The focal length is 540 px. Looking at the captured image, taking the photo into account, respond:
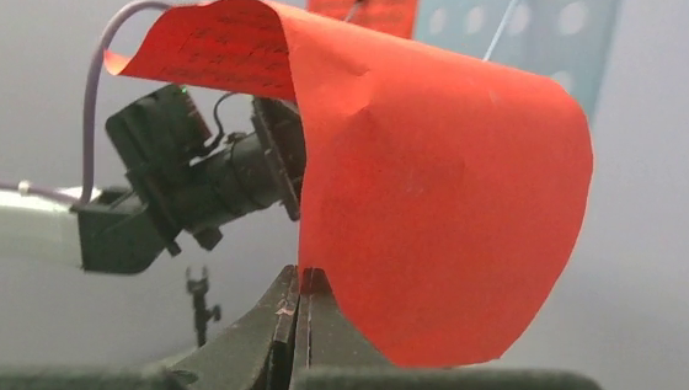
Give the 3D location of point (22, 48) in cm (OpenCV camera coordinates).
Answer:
(-45.5, -20.7, 73.6)

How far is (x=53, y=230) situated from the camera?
0.427 metres

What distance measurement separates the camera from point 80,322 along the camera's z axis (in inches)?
34.73

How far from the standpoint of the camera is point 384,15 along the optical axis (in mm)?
511

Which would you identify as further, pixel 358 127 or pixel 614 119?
pixel 614 119

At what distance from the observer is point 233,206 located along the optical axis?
16.32 inches

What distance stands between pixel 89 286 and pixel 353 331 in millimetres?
907

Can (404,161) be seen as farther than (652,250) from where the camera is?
No

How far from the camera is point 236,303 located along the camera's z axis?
3.635 ft

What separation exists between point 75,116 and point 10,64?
11.2 centimetres

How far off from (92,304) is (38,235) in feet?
1.701

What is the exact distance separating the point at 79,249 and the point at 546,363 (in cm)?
74.6

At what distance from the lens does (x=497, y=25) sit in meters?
0.394

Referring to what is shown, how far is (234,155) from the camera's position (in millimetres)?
402

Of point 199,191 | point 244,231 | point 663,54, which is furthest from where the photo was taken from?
point 244,231

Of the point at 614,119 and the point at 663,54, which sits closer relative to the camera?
the point at 663,54

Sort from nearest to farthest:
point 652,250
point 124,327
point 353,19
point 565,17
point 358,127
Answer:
point 358,127 → point 565,17 → point 353,19 → point 652,250 → point 124,327

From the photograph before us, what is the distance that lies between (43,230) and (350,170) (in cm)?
39.6

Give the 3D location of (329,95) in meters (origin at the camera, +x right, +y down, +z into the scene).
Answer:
(-0.004, -0.023, 0.122)

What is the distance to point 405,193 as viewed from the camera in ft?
0.425

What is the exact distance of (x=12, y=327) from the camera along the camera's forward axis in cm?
80.8

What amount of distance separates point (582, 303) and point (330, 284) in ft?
2.589

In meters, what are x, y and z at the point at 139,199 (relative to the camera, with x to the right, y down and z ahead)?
(-0.166, 0.004, 0.425)
